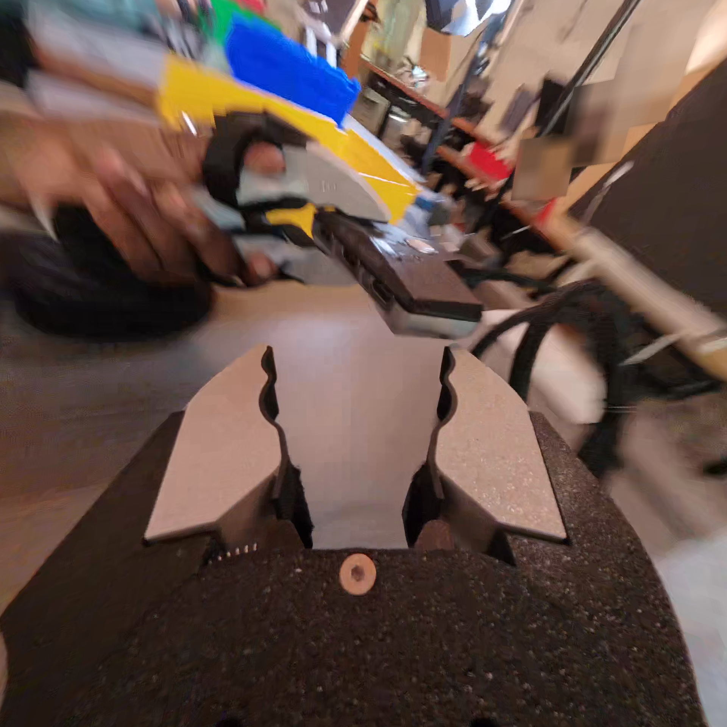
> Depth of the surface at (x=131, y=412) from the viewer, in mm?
188 mm
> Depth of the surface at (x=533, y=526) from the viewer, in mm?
61 mm
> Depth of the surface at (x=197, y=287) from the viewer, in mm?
254 mm
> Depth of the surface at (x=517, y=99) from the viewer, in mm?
2472 mm
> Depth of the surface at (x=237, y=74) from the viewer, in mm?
690 mm
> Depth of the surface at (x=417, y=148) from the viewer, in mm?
2746 mm
